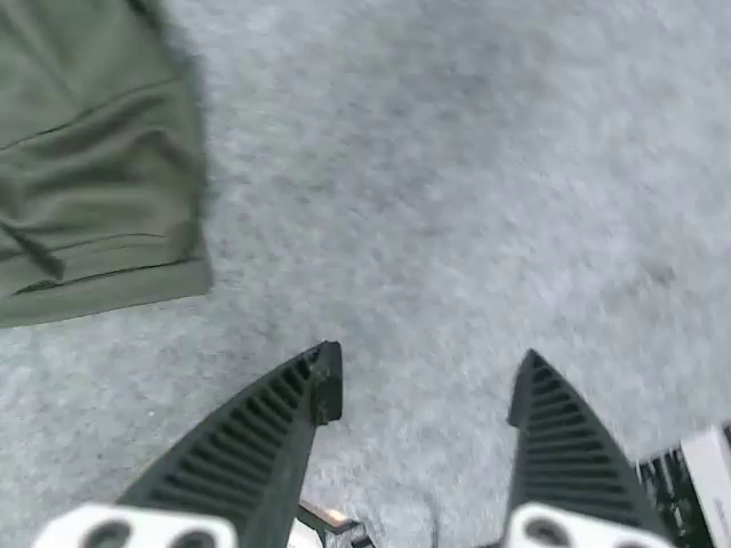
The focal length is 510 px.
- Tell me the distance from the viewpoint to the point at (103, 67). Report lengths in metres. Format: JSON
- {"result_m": 0.239}
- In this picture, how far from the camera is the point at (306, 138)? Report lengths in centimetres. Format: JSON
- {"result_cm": 25.5}
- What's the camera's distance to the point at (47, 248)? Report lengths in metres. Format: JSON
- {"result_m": 0.243}
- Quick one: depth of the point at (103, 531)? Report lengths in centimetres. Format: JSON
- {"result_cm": 7.1}
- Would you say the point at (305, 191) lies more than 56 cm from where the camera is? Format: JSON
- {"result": false}
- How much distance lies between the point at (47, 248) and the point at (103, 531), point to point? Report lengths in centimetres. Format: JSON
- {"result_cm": 21.3}
